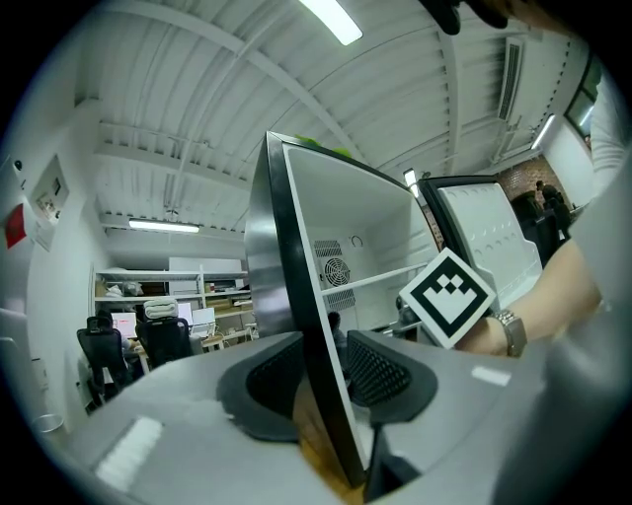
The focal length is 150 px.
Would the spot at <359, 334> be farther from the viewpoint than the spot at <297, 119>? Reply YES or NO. NO
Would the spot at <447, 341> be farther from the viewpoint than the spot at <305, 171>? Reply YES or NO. NO
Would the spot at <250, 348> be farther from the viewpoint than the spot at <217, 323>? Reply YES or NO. NO
